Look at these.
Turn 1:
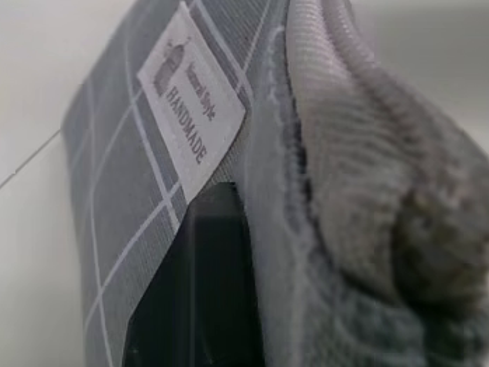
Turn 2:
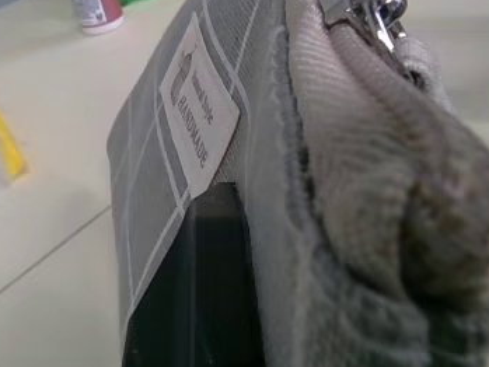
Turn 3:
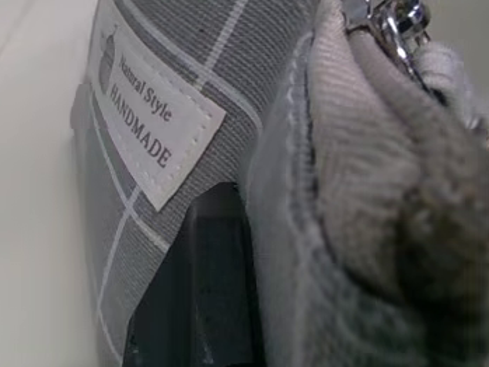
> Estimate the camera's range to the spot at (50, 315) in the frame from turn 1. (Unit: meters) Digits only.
0.170
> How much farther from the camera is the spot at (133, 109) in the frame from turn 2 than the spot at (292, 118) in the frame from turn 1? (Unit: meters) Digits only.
0.108
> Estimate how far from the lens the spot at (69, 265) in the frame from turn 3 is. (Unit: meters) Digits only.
0.182
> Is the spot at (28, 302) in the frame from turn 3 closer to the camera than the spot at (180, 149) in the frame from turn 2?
no
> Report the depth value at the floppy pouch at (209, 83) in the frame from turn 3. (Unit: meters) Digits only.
0.108
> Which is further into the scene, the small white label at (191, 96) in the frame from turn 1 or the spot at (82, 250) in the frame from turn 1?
spot at (82, 250) in the frame from turn 1
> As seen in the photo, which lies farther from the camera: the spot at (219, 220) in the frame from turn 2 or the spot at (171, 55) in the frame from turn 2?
spot at (171, 55) in the frame from turn 2
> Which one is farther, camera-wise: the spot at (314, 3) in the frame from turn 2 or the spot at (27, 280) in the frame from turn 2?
spot at (27, 280) in the frame from turn 2
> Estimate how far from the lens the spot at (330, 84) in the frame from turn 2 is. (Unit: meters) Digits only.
0.073
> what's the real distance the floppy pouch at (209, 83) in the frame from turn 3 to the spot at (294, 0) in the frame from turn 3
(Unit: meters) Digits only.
0.025
